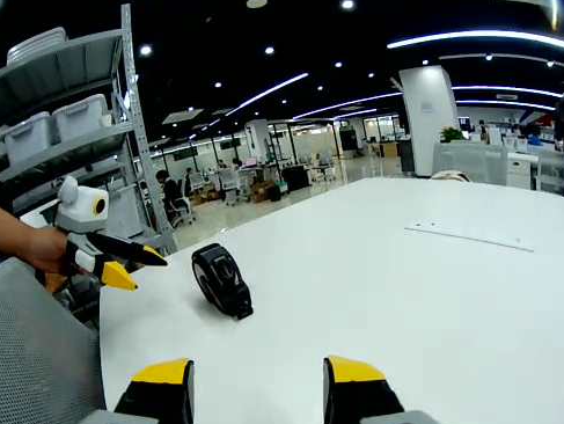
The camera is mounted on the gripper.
Question: Depth reading at the spot at pixel (163, 162)? Use millimeters. No need to be exact.
Answer: Roughly 5113 millimeters from the viewpoint.

Question: Is the distance from the camera to the spot at pixel (168, 380) greater than the distance to the spot at pixel (229, 280)? Answer yes or no.
Answer: no

Question: Which of the two, the spot at pixel (227, 362) or the spot at pixel (180, 150), is further from the camera?
Answer: Farther: the spot at pixel (180, 150)

Question: Would you say the spot at pixel (67, 268) or the spot at pixel (434, 136) is farther from the camera?
Answer: Farther: the spot at pixel (434, 136)

Question: How far do you reckon the spot at pixel (229, 280) is from the spot at pixel (168, 380)? Use millimeters. No need to be exact.
Answer: roughly 220 millimeters

